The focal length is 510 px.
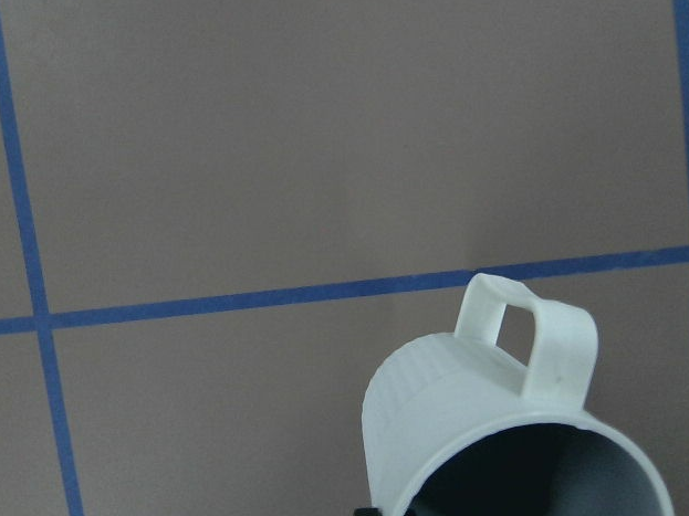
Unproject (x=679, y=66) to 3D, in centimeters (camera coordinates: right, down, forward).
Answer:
(19.0, -10.8, 28.9)

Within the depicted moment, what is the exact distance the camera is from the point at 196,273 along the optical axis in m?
0.316

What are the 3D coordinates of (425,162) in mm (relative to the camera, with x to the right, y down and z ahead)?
(47, -56, 302)

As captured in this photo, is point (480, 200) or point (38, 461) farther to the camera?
point (38, 461)

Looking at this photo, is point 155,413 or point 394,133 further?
point 155,413

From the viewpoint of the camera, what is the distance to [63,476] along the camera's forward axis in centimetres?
33.1

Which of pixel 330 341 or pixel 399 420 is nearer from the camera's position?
pixel 399 420

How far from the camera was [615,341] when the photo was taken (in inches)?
11.87

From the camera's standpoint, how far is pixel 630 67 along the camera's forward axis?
0.953 ft

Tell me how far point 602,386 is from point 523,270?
84 mm

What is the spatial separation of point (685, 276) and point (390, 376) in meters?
0.208

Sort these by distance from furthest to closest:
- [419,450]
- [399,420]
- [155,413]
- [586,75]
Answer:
[155,413]
[586,75]
[399,420]
[419,450]

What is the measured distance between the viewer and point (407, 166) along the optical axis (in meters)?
0.302

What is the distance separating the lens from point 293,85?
30.4 cm

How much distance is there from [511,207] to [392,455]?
188 mm

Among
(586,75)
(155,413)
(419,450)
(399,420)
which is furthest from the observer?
(155,413)

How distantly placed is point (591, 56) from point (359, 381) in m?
0.232

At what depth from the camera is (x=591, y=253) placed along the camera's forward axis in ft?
0.981

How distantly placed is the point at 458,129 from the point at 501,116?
1.01 inches

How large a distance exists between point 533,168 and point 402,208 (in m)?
0.079

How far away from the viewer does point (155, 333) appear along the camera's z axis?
0.320m

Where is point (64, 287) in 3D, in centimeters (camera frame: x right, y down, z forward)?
(-17.5, 1.9, 32.2)

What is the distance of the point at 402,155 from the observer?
0.302 m
